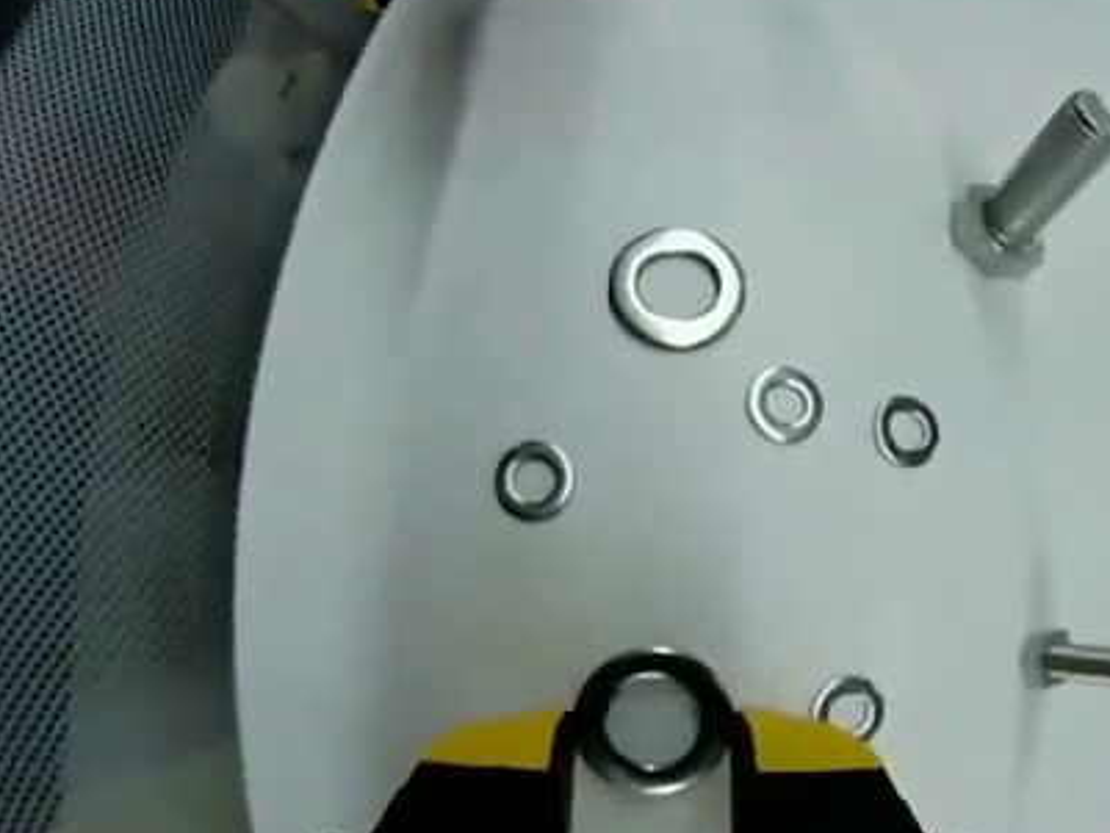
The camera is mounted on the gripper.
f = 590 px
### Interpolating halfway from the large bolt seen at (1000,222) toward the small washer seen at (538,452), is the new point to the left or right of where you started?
left

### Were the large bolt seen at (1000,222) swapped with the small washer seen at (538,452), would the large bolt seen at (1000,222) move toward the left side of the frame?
yes

